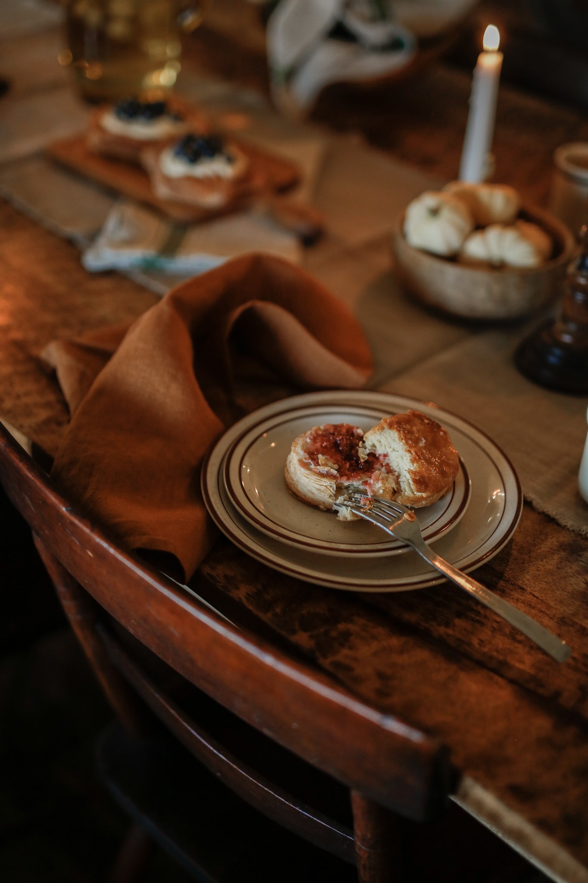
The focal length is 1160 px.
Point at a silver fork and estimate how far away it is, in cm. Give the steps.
Pixel: (413, 538)
Opposite edges: (350, 493), (567, 658)
Size in pixels = sqrt((567 - 350)^2 + (658 - 493)^2) = 273 px
Real size ≈ 19.4 cm
Distance = focal length * real size / size in pixels = 1160 * 19.4 / 273 = 82.4 cm
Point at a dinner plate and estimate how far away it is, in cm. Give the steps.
Pixel: (379, 571)
Opposite edges: (207, 507), (522, 504)
Size in pixels = sqrt((522 - 207)^2 + (507 - 504)^2) = 315 px
Real size ≈ 23.6 cm
Distance = focal length * real size / size in pixels = 1160 * 23.6 / 315 = 86.9 cm
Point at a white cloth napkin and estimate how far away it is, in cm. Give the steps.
Pixel: (182, 242)
Opposite edges: (84, 252), (297, 240)
Size in pixels = sqrt((297 - 84)^2 + (252 - 240)^2) = 213 px
Real size ≈ 24.0 cm
Distance = focal length * real size / size in pixels = 1160 * 24.0 / 213 = 130.7 cm
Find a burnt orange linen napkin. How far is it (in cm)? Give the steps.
Pixel: (190, 392)
Opposite edges: (73, 498), (311, 278)
Size in pixels = sqrt((311 - 73)^2 + (498 - 278)^2) = 324 px
Real size ≈ 28.0 cm
Distance = focal length * real size / size in pixels = 1160 * 28.0 / 324 = 100.2 cm
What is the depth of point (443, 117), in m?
1.752
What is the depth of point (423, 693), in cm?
77.5
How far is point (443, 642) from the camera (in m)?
0.813
